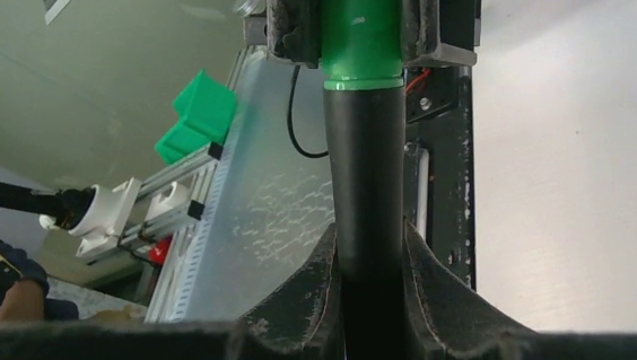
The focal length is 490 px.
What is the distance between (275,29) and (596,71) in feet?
1.370

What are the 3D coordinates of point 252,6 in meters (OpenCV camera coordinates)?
(-0.113, -0.306, 0.872)

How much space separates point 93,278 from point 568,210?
85.22 inches

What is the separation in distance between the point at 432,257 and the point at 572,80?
1.289 feet

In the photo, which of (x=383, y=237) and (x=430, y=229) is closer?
(x=383, y=237)

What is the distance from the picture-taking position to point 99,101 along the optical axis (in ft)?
6.295

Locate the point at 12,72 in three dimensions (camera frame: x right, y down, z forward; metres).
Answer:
(-1.033, -0.367, 1.789)

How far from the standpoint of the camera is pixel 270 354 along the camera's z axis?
0.139 ft

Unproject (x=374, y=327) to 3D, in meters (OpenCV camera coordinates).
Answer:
(0.012, 0.031, 0.102)

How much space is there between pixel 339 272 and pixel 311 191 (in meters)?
0.534

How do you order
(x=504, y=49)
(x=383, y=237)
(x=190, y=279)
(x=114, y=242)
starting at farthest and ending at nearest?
(x=114, y=242) > (x=190, y=279) > (x=504, y=49) > (x=383, y=237)

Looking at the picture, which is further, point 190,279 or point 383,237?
point 190,279

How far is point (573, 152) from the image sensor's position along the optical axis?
38.6 centimetres

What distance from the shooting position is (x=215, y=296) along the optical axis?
688 millimetres

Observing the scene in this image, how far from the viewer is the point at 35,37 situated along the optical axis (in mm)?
1714

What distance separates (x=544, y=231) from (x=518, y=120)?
0.408 feet

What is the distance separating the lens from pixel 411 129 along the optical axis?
55.3cm

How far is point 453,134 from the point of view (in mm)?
501

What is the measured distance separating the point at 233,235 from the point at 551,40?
0.499m

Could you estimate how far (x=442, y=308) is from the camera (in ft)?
0.265

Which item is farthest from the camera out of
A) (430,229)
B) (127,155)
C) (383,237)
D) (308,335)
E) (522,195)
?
(127,155)

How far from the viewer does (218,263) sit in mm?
726
